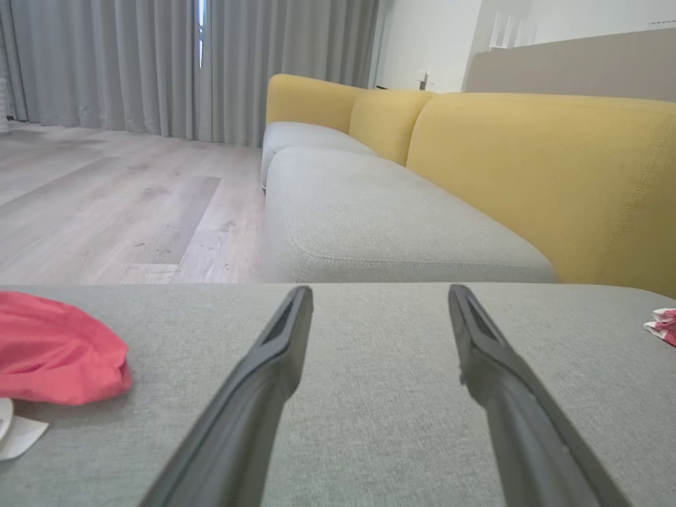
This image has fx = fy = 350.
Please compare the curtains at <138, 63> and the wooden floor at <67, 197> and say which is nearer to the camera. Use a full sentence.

Of the curtains at <138, 63> and the wooden floor at <67, 197>, the one in front from the camera's view is the wooden floor.

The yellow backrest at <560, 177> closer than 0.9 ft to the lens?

no

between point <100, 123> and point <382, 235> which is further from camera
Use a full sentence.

Of the pair point <100, 123> and point <382, 235>, the one farther out is point <100, 123>.

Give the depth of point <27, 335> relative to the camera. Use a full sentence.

From where the picture was taken, point <27, 335> is about 0.8 ft away.

